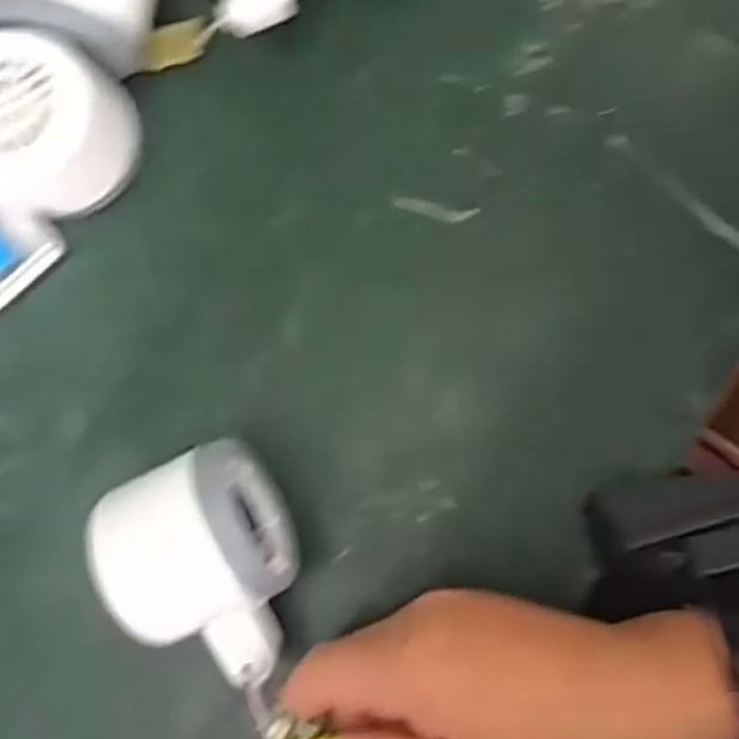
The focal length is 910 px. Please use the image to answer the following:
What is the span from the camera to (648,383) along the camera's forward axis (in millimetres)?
332

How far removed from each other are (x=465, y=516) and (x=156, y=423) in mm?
129

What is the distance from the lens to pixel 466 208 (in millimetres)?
354

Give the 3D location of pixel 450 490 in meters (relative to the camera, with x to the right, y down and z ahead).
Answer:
(0.031, 0.047, 0.348)

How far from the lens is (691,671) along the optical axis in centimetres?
28.0

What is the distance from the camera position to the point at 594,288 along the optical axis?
1.119 ft

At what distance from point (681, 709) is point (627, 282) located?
152 millimetres

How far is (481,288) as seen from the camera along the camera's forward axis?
35.1 cm

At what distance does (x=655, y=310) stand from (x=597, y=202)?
0.047 m

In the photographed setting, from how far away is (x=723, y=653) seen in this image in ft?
0.921

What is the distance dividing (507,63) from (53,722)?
1.047 ft

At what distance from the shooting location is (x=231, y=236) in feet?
1.205

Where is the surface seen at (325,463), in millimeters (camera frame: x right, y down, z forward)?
(-17, 37, 356)

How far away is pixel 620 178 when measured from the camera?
0.346m

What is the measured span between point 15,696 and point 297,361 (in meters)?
0.176

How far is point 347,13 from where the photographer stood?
36.8 centimetres

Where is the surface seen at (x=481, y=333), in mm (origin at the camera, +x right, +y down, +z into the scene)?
(43, -14, 349)

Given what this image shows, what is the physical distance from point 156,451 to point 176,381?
0.029 metres
